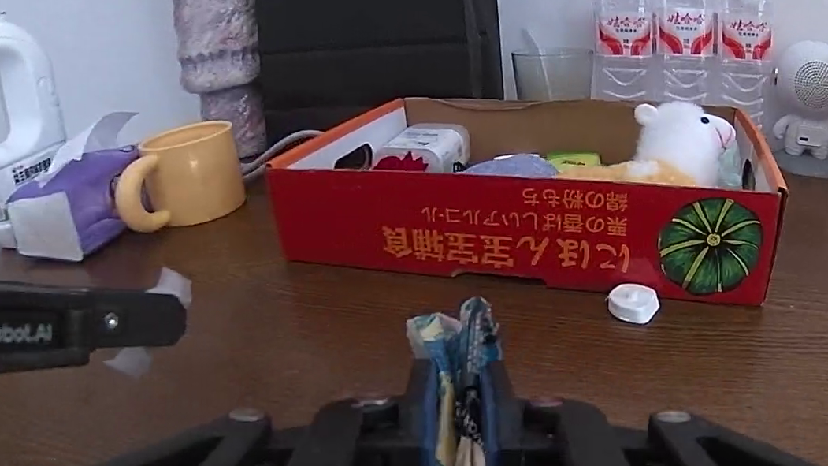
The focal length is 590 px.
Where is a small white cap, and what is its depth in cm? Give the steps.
Position in the image: (633, 302)
Edges: (607, 297), (659, 308)
Size in pixels = √((659 − 607)² + (308 − 297)²) = 53 px
True size ≈ 3.0 cm
Distance from the camera = focal length × true size ÷ size in pixels = 590 × 3.0 ÷ 53 = 33.4 cm
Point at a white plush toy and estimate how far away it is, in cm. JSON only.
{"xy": [681, 146], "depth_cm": 34.1}
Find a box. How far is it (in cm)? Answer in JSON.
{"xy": [580, 234], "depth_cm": 32.9}
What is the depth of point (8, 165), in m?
0.456
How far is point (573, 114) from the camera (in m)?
0.527
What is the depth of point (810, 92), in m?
0.488
